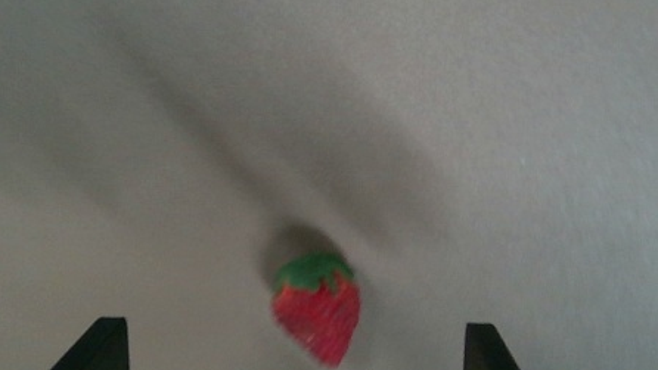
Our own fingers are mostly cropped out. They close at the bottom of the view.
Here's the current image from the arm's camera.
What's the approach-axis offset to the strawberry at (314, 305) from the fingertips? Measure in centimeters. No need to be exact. Around 2 cm to go.
